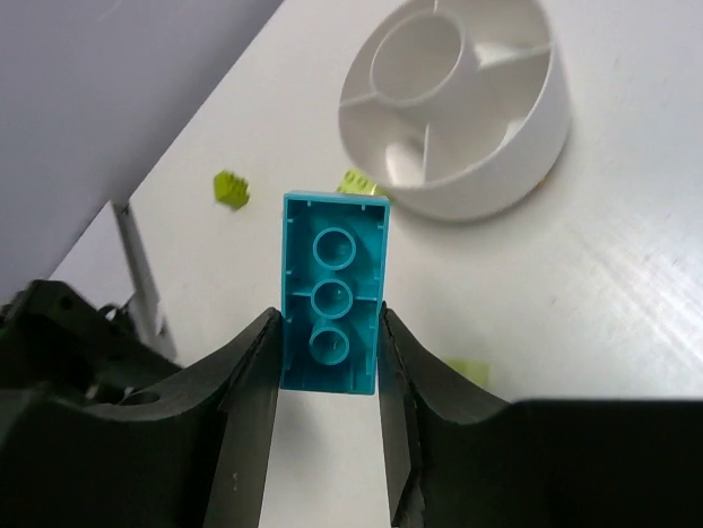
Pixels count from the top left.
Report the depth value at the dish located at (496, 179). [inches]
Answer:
The dish located at (496, 179) has a depth from the camera of 10.7 inches.
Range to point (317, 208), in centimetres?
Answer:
The depth of point (317, 208) is 13.4 centimetres.
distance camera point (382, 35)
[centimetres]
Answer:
The distance between the lens and point (382, 35) is 32.6 centimetres.
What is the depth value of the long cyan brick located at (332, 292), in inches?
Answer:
The range from the camera to the long cyan brick located at (332, 292) is 5.5 inches.
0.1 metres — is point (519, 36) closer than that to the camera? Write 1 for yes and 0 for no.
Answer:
0
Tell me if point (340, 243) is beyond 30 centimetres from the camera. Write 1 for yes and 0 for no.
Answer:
0
